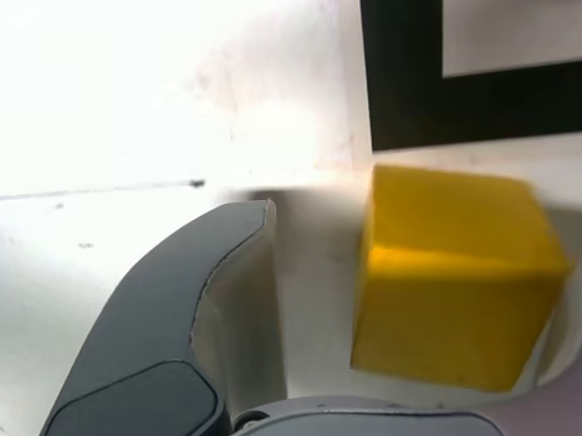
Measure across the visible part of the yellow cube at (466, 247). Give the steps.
Real span ≈ 5.3 cm
Endpoints: (446, 382), (478, 175)
Span in pixels = √((478 - 446)² + (382 - 175)²) = 209 px
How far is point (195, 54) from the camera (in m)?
0.124
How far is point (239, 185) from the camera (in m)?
0.144
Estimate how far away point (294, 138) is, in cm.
13.2
